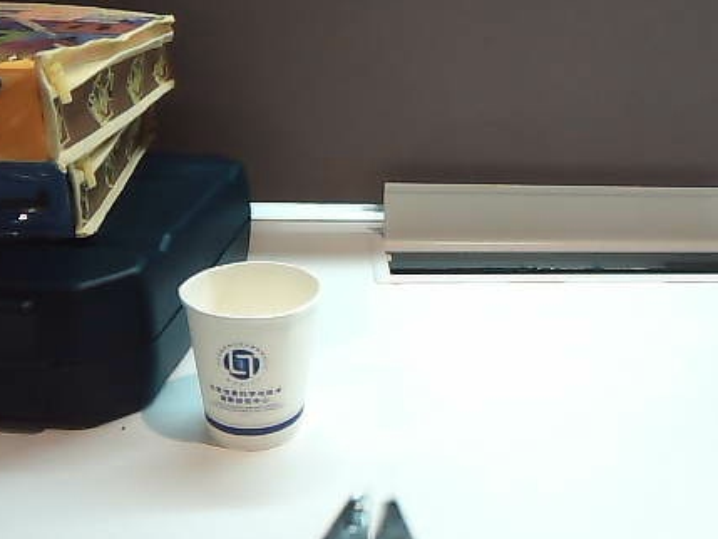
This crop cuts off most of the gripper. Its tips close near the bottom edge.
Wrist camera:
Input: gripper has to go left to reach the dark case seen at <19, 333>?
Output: Yes
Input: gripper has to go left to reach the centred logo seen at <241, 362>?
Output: Yes
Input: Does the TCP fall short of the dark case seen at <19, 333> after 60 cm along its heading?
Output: No
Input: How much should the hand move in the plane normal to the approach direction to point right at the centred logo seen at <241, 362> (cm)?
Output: Move 9.7 cm to the left and 17.1 cm down.
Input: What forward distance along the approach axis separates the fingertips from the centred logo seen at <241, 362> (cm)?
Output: 24.2 cm from the fingertips.
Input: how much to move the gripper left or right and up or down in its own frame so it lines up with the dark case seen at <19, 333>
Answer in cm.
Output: In the tool frame, pointing the fingers straight at the dark case seen at <19, 333> calls for a shift of 21.7 cm to the left and 16.5 cm down.
